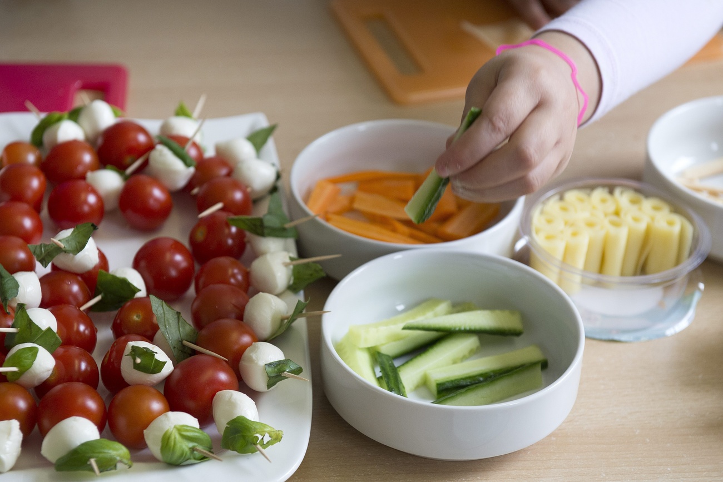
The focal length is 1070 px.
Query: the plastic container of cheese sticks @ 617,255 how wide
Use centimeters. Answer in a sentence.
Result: Edge to edge, the plastic container of cheese sticks @ 617,255 spans 11.9 centimeters.
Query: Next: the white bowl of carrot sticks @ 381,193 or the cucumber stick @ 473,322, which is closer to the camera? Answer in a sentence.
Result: Comparing the white bowl of carrot sticks @ 381,193 with the cucumber stick @ 473,322, the nearer to the camera is the cucumber stick.
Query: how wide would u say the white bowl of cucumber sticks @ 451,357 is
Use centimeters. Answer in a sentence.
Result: Edge to edge, the white bowl of cucumber sticks @ 451,357 spans 13.9 centimeters.
